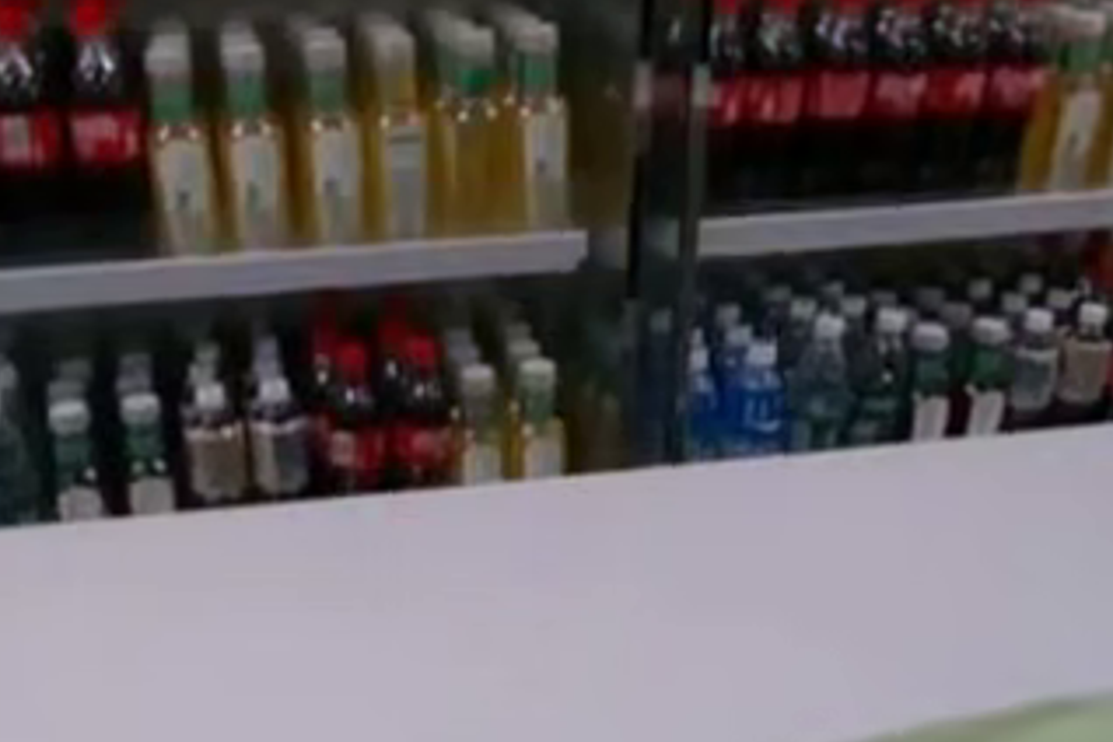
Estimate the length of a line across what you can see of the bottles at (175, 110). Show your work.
Real size ≈ 22.1 cm
Endpoints: (168, 21), (188, 252)
Size in pixels = √((188 − 168)² + (252 − 21)²) = 232 px
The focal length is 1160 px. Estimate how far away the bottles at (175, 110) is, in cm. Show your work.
Distance = focal length × real size ÷ size in pixels = 1160 × 22.1 ÷ 232 = 110.5 cm
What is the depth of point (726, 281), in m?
1.473
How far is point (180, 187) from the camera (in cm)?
111.4
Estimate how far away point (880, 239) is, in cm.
126.4
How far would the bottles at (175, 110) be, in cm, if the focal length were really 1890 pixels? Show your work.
Distance = focal length × real size ÷ size in pixels = 1890 × 22.1 ÷ 232 = 180.0 cm
